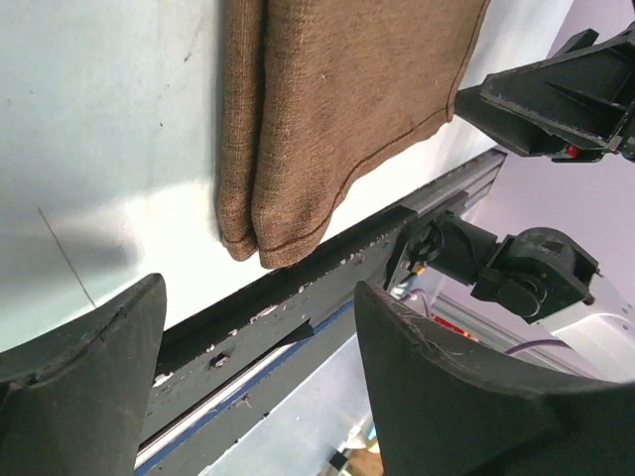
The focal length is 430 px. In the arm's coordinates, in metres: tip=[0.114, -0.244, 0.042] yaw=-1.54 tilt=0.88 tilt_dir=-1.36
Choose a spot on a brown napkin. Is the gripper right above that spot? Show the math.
Brown napkin: pixel (344, 66)
Spot straight below the gripper: (186, 243)
Gap right in the image ≈ 0.093 m
Gap up in the image ≈ 0.043 m
Image right, in the arm's axes = (cos(yaw), sin(yaw)) = (cos(-1.54), sin(-1.54)) = (0.031, -1.000)
Image up, in the arm's axes = (-sin(yaw), cos(yaw)) = (1.000, 0.031)
Move = gap right · image right + gap up · image up = 0.093 · (0.031, -1.000) + 0.043 · (1.000, 0.031) = (0.046, -0.092) m
New position = tip + move = (0.114, -0.244) + (0.046, -0.092) = (0.160, -0.336) m
Distance to move = √(0.046² + (-0.092)²) = 0.103 m
Lined up (within 0.02 m)? 0.103 ≥ 0.02, so no
